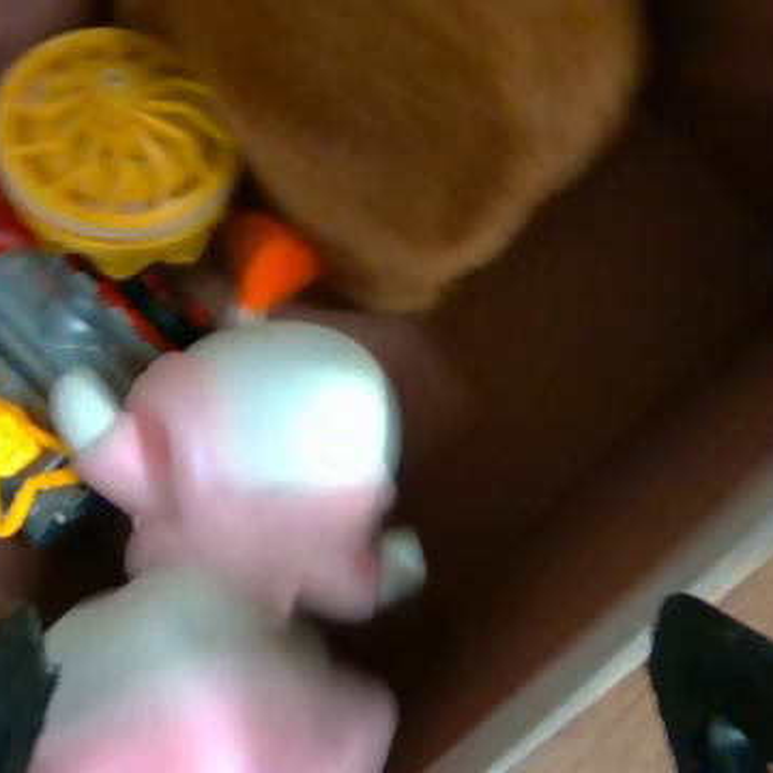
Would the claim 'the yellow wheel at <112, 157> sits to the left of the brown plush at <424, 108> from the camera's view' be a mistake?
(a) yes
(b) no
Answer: (b) no
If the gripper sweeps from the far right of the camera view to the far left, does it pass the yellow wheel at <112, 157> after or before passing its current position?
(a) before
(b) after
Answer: (b) after
